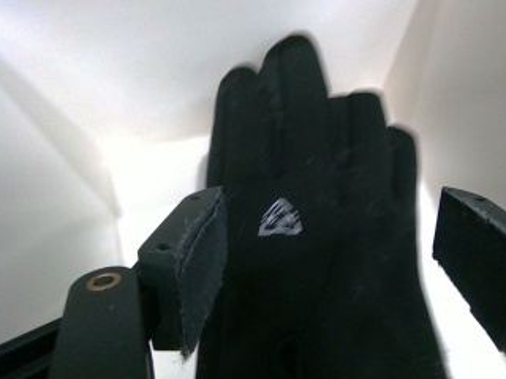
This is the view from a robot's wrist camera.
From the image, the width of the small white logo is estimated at 2 cm.
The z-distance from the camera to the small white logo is 19 cm.
